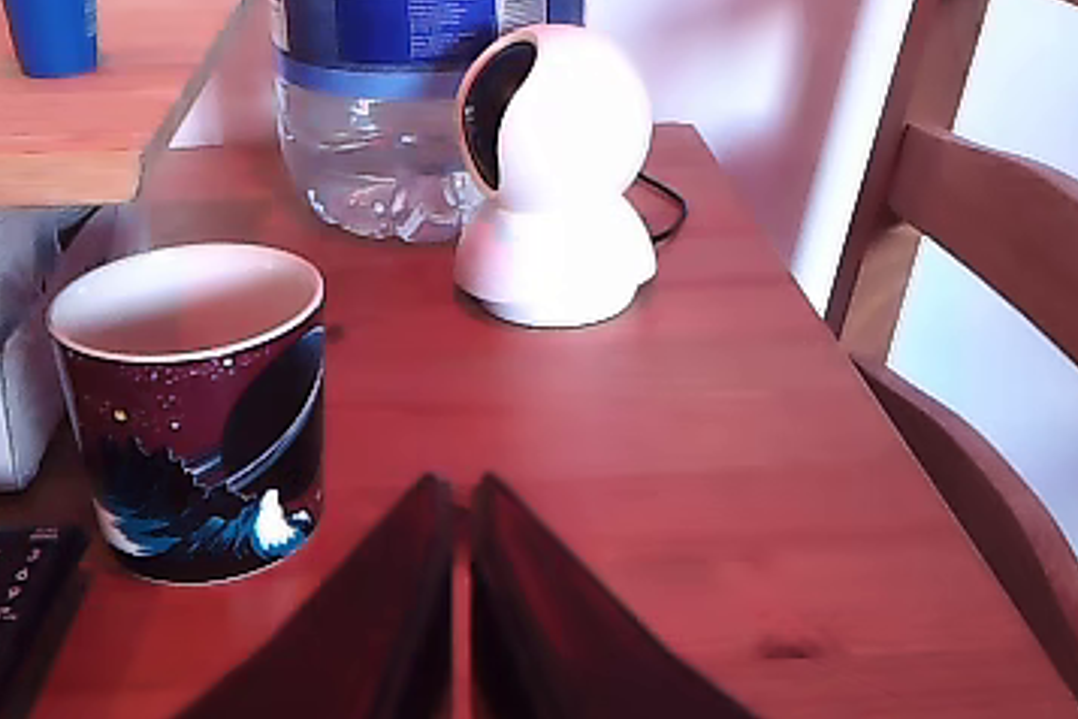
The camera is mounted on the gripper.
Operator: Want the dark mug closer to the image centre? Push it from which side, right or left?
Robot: Left.
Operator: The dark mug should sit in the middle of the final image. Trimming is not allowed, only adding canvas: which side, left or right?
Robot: Left.
